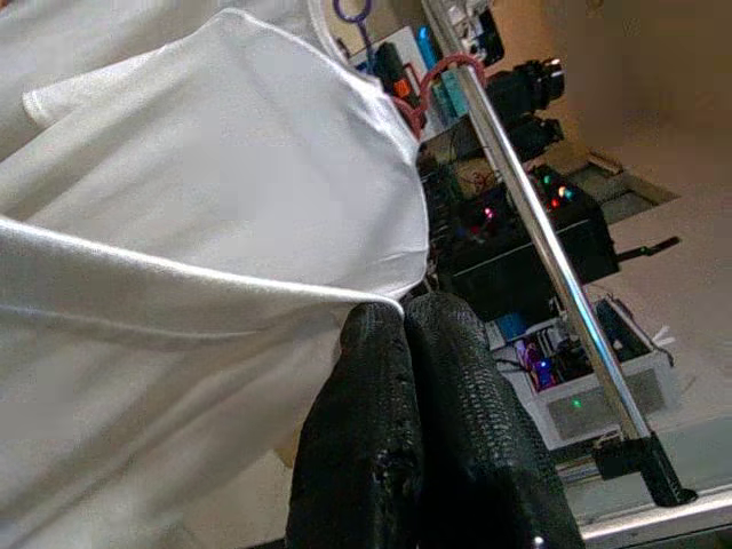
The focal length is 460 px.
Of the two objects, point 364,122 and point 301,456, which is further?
point 364,122

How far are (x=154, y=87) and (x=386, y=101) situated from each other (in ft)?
0.752

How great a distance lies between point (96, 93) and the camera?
0.456 m

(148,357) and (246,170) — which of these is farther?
(246,170)

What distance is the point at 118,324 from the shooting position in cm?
9.3

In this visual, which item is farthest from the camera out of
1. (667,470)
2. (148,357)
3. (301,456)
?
(667,470)

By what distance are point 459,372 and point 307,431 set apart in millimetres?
23

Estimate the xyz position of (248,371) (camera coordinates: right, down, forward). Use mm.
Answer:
(-27, 24, 105)

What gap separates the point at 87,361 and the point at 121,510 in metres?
0.045

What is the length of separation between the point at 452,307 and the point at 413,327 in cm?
1.3

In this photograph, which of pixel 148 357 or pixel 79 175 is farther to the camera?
pixel 79 175

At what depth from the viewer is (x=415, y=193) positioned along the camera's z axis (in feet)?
1.697

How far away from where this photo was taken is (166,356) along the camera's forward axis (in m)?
0.102

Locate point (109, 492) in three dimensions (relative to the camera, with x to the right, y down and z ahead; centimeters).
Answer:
(-6.3, 5.5, 11.1)

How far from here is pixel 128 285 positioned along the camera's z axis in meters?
0.085

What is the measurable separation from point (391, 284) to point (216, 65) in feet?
0.999

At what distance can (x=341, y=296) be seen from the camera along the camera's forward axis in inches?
3.74

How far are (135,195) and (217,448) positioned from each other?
0.458 metres

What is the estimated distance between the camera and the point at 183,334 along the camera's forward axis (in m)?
0.099

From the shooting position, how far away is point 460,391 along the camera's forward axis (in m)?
0.062

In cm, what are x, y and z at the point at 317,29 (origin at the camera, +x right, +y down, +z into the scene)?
(-5.5, -26.7, 51.3)

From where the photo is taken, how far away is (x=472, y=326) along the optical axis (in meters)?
0.087

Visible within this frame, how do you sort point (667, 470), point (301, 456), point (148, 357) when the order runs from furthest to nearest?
point (667, 470) > point (148, 357) > point (301, 456)
